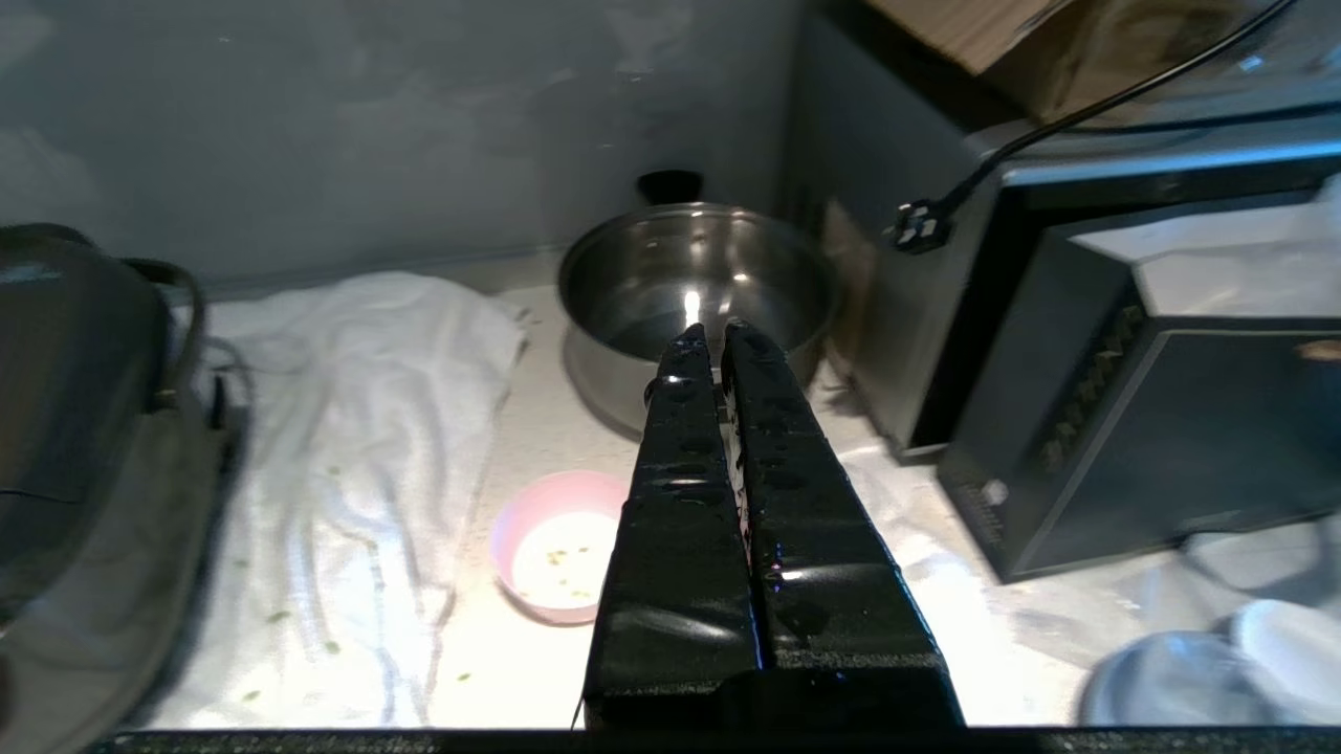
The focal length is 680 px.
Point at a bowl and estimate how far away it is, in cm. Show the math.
Location: (556, 525)
Opposite edges: (533, 615), (570, 472)
Apparent size = √((570 − 533)² + (615 − 472)²) = 148 px
True size ≈ 11.2 cm
Depth = focal length × true size ÷ apparent size = 680 × 11.2 ÷ 148 = 51.5 cm
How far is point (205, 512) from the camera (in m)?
0.478
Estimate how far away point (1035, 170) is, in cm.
38.4
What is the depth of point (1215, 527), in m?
0.501
